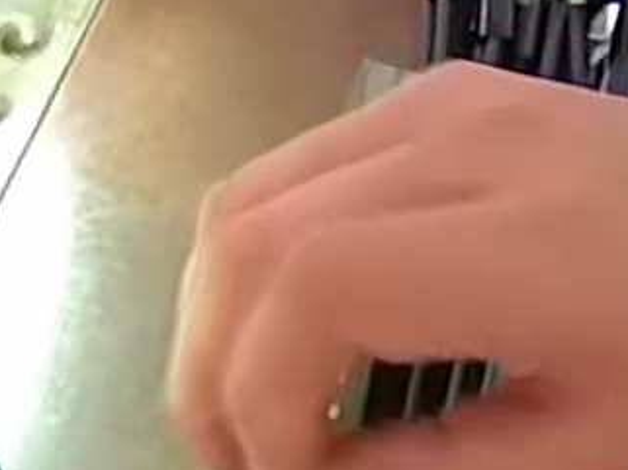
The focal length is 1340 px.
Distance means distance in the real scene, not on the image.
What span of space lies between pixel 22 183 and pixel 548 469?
15.4 centimetres

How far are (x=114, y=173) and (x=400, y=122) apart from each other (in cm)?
11.5

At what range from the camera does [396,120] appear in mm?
221

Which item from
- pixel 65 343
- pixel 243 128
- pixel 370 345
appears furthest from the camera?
pixel 243 128

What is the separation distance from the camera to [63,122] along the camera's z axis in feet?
1.06

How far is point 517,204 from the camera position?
0.645 feet

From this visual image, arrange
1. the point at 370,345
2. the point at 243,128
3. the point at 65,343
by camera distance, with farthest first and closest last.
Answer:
the point at 243,128 → the point at 65,343 → the point at 370,345

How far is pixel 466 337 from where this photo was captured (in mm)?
191

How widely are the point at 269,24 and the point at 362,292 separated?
0.17 m

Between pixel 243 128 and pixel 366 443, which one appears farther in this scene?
pixel 243 128

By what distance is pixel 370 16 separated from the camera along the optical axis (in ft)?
1.15

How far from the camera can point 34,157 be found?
31.8cm

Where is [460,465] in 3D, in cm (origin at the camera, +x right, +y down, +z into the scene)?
(2.2, 3.5, 21.0)

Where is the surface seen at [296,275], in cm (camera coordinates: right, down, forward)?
(-0.3, 0.6, 19.3)

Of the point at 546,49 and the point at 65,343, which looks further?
the point at 546,49

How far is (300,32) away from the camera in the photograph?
344 millimetres

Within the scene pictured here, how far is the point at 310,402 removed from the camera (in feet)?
0.63

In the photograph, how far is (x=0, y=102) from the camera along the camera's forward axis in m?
0.33

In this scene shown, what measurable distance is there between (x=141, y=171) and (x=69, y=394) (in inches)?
2.36

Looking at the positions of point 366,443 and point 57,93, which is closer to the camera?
point 366,443

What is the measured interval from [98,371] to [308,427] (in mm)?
107

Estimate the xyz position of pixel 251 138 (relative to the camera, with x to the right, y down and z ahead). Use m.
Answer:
(-0.015, -0.024, 0.324)

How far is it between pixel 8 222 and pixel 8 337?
31 mm
